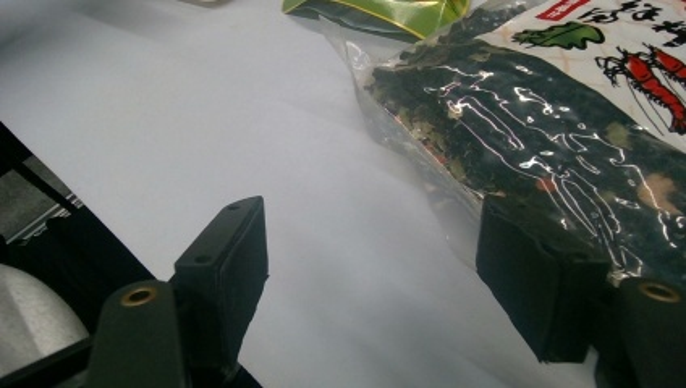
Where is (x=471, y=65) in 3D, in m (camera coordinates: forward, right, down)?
(0.154, 0.057, -0.057)

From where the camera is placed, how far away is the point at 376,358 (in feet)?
0.402

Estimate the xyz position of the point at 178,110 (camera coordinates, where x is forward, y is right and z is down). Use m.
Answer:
(0.232, -0.108, -0.055)

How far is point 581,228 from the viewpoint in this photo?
109 millimetres

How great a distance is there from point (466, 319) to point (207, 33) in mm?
285

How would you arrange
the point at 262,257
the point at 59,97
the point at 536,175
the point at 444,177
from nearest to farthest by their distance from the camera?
the point at 262,257
the point at 536,175
the point at 444,177
the point at 59,97

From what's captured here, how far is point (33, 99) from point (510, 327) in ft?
1.193

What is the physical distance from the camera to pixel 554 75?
139 mm

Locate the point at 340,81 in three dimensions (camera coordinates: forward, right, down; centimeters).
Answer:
(21.7, -0.1, -6.9)

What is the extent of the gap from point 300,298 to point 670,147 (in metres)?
0.138

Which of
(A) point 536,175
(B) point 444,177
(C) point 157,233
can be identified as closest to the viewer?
(A) point 536,175

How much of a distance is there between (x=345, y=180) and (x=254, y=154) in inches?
2.23

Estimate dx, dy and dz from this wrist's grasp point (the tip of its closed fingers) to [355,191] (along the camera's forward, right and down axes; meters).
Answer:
(0.053, -0.003, -0.008)

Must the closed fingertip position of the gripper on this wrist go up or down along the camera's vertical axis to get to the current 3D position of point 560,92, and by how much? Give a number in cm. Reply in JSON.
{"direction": "up", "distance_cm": 4.5}

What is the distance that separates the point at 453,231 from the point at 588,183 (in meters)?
0.050

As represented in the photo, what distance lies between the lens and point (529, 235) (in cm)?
7.4

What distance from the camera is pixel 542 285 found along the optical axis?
0.229ft

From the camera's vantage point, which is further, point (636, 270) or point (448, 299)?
point (448, 299)

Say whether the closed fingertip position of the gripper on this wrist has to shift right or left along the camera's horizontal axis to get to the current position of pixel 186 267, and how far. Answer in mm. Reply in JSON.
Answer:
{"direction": "left", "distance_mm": 38}

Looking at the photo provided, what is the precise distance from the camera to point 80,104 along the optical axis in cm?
26.1

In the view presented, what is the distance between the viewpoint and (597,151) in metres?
0.116

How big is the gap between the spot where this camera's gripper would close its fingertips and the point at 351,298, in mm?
42

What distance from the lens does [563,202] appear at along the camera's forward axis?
0.372ft

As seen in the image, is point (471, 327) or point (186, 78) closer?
point (471, 327)

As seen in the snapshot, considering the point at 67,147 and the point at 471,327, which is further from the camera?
the point at 67,147

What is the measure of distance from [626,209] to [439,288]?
0.211 feet

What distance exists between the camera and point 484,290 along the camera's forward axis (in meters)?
0.129
